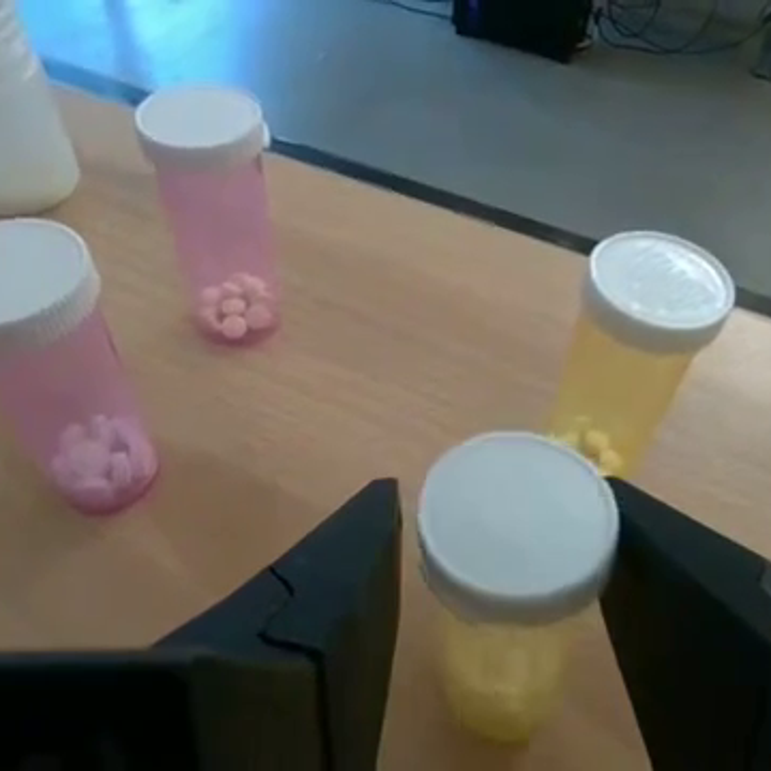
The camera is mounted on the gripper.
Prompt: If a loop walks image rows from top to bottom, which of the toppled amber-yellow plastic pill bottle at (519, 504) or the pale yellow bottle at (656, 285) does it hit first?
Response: The pale yellow bottle

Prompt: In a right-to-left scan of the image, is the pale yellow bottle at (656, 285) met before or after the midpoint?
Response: Before

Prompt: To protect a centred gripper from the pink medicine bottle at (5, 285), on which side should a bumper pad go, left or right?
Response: Left

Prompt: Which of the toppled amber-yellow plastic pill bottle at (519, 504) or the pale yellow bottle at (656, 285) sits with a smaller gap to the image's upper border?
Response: The pale yellow bottle

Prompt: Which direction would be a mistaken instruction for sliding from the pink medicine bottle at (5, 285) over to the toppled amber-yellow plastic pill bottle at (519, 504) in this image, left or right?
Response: Left

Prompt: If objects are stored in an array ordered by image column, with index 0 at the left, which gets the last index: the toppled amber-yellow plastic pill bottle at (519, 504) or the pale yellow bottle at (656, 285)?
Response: The pale yellow bottle

